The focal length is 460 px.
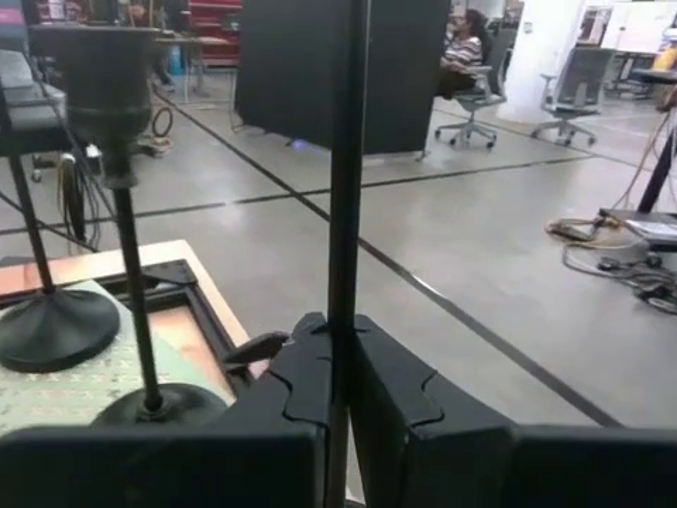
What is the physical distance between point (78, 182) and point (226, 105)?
4.698 m

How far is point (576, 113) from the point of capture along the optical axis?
216.16 inches

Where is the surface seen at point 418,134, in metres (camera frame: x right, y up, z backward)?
(0.675, 1.031, -4.042)

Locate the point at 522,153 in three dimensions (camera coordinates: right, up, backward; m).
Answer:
(1.876, 1.039, -4.903)

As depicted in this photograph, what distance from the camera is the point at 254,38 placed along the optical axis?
14.741 feet

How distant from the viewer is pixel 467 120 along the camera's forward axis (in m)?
5.239

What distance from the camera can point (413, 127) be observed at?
3.998 m

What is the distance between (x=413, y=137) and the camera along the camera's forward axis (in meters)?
4.051

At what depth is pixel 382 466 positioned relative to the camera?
0.237 ft

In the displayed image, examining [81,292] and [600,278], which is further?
[600,278]

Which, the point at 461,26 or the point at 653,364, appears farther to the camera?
the point at 461,26

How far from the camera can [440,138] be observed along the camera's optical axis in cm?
511.0

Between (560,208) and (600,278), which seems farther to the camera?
(560,208)

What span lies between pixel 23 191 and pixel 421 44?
3.876m

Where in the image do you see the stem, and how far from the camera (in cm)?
(346, 168), 9.0 cm

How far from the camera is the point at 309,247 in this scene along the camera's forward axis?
8.418 ft

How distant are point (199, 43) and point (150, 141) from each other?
6.734 feet
